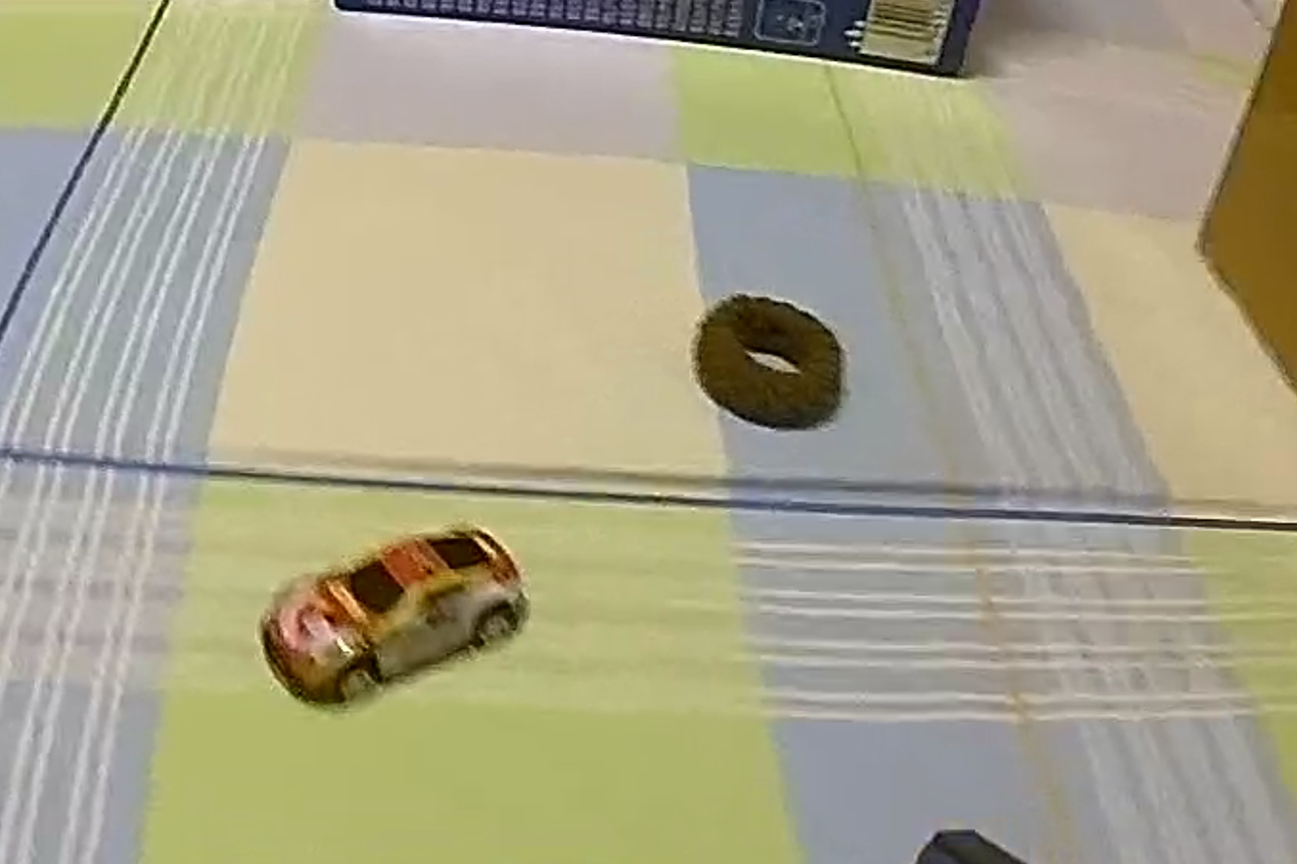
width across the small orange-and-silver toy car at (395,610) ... 3.1 cm
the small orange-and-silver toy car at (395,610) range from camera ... 33.4 cm
